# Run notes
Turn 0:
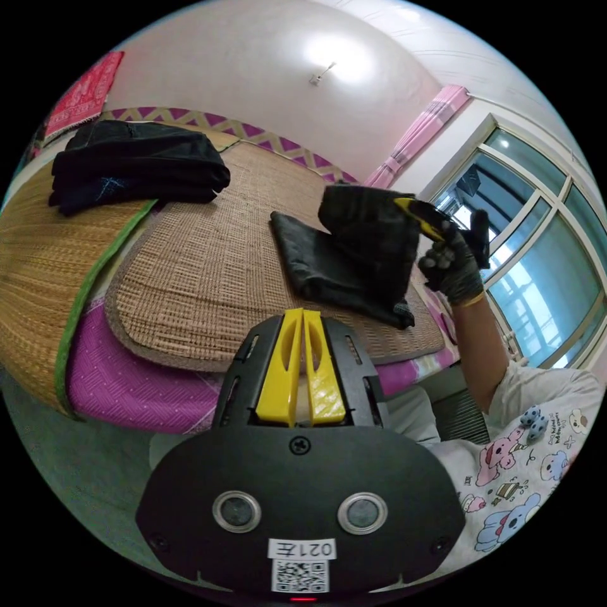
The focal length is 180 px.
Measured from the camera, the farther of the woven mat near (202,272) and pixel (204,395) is the woven mat near (202,272).
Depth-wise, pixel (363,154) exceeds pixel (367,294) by 105.8 cm.
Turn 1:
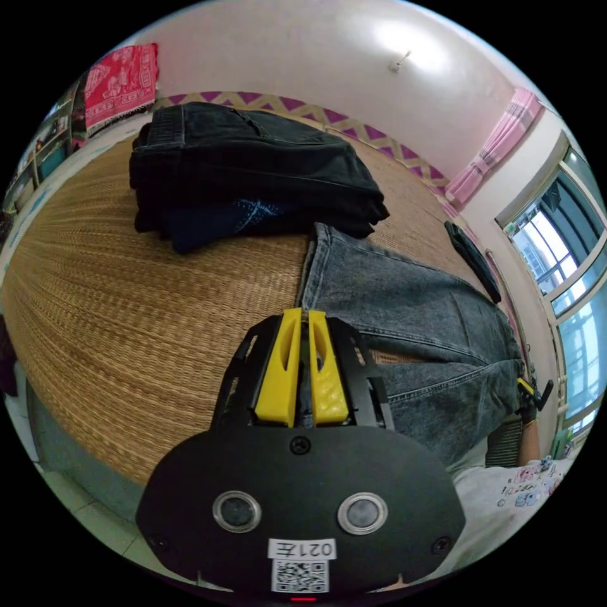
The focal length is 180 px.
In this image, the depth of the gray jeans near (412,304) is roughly 24.0 cm.
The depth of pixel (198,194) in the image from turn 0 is 27.0 cm.
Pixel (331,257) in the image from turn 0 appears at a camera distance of 36.4 cm.
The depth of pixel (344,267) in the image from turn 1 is 21.5 cm.
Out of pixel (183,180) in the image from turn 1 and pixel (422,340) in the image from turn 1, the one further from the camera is pixel (422,340) in the image from turn 1.
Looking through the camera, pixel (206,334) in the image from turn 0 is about 16.4 cm away.
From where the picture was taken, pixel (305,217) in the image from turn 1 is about 20.7 cm away.
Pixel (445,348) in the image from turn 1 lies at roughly 22.0 cm from the camera.
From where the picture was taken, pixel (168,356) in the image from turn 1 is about 11.0 cm away.
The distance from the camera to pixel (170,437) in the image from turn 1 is 8.5 cm.
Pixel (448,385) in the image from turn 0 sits 92.7 cm from the camera.
